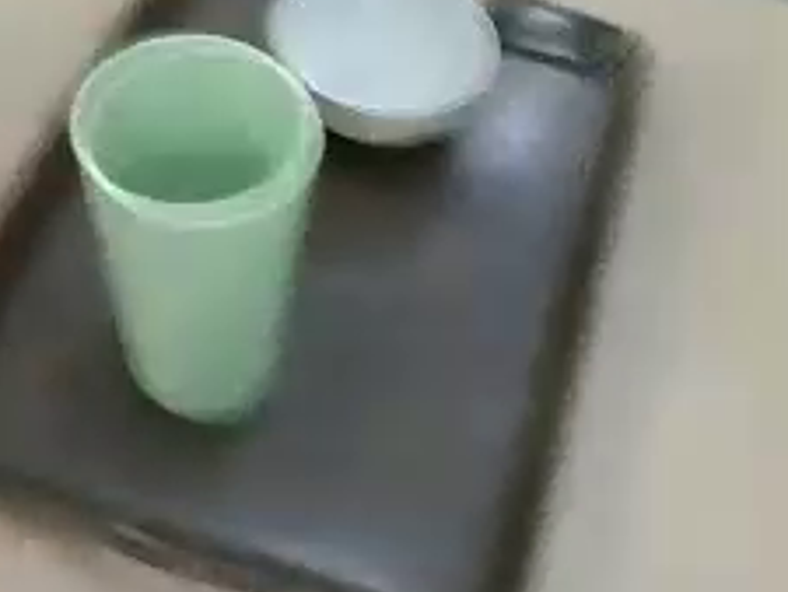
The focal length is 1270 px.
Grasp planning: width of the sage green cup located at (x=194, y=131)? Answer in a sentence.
The estimated width of the sage green cup located at (x=194, y=131) is 7.5 centimeters.

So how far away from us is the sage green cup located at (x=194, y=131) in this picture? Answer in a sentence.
Along the camera's viewing axis, the sage green cup located at (x=194, y=131) is 50.2 centimeters out.

